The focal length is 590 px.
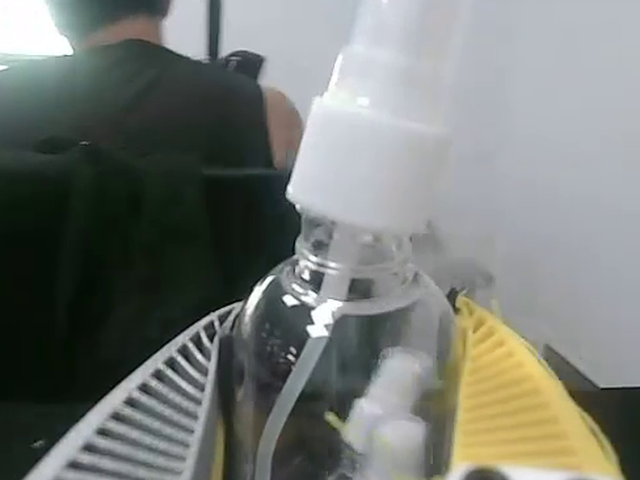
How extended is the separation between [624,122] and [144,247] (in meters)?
0.97

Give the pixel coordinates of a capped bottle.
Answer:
(337,337)

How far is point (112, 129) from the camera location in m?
0.70

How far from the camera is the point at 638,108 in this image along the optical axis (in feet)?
3.60

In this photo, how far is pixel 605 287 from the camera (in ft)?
3.94

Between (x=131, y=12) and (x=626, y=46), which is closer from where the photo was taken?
(x=131, y=12)

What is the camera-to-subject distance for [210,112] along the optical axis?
727mm

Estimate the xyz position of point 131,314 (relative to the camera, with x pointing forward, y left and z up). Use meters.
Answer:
(0.576, 0.178, -0.070)

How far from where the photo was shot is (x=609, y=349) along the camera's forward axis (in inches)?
46.96

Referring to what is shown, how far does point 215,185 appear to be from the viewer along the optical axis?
583 mm

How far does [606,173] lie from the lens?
1.19 metres

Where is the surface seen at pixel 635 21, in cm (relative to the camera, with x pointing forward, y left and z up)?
(110.5, -60.0, 41.5)

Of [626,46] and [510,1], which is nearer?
[626,46]

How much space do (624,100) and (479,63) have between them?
58.4cm

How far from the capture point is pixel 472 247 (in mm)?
1739

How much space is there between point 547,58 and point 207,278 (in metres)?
1.14

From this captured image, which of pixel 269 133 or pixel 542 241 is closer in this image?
pixel 269 133
